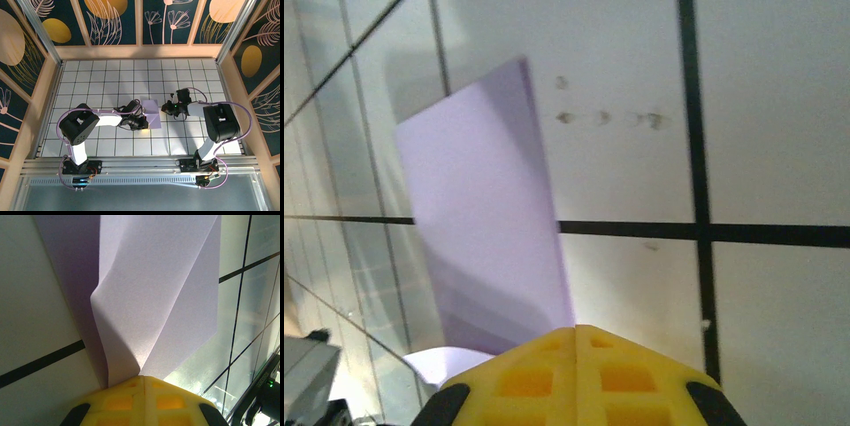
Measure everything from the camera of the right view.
<question>Is point (835, 260) further away from the camera than the paper at (483, 222)? True or false?</question>
<answer>False</answer>
<question>Which has more distance from the camera: point (609, 51) or point (325, 62)?</question>
<answer>point (325, 62)</answer>
<question>What's the camera's distance to point (806, 206) (centimetres)? Leave out the unit.</question>
<answer>6.4</answer>
<question>Depth estimate for point (301, 244), please. In centimetres, please. Leave out the unit.</question>
<answer>43.7</answer>
<question>How far is point (716, 403) from where the picture was taken (centimetres)? Leave out the unit.</question>
<answer>5.6</answer>
<question>Depth reading at point (807, 318) (centimetres)? Leave out the unit.</question>
<answer>6.7</answer>
